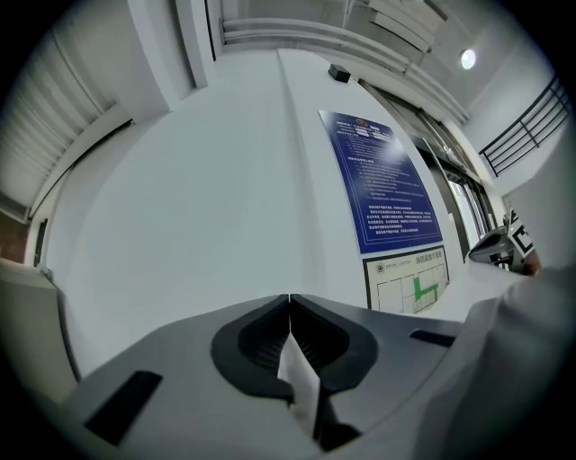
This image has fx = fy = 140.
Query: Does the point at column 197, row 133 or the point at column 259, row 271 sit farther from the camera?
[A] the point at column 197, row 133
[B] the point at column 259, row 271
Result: A
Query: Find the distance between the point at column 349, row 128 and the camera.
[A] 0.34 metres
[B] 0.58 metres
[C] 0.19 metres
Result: A
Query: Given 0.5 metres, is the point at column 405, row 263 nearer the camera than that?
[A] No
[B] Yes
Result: B
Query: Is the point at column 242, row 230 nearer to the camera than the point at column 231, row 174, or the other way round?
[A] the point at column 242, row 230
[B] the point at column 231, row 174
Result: A
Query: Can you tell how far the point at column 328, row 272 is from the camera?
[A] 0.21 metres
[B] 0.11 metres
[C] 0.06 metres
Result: A
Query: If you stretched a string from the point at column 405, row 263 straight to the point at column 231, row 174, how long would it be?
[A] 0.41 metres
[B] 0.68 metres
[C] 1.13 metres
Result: A
